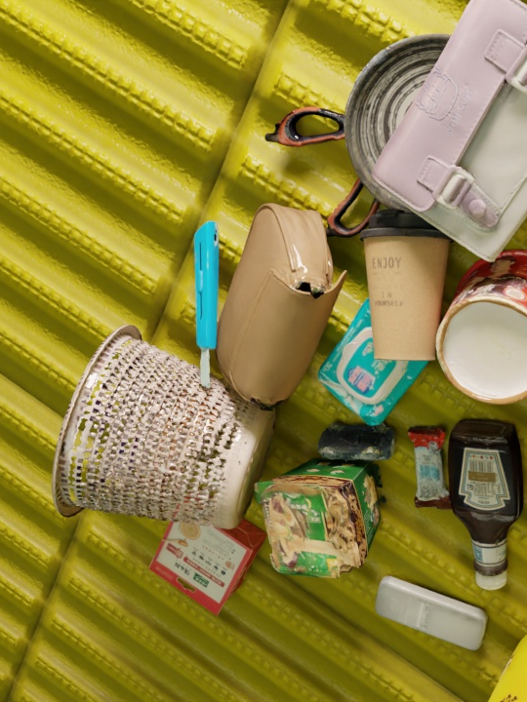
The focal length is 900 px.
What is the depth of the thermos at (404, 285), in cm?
87.7
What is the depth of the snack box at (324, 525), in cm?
102.1
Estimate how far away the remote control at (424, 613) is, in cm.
107.3
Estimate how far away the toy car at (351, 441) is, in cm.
101.4
